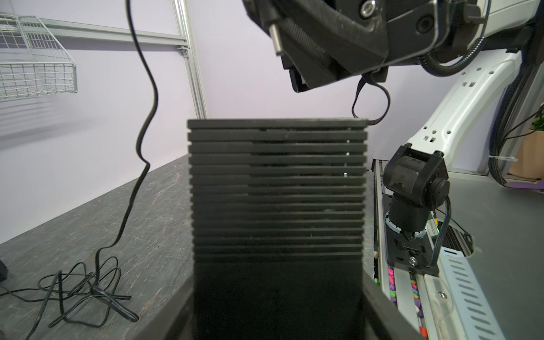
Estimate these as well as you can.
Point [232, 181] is 9.7 inches above the table.
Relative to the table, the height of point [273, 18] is 11.6 inches.
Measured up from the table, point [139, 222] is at 0.0 inches.
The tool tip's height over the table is 7.6 inches.
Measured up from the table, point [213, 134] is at 10.3 inches.
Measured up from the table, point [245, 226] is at 9.1 inches.
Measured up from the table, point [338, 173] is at 9.7 inches.
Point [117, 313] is 0.0 inches above the table.
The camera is 10.9 inches above the table.
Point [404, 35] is 11.4 inches above the table.
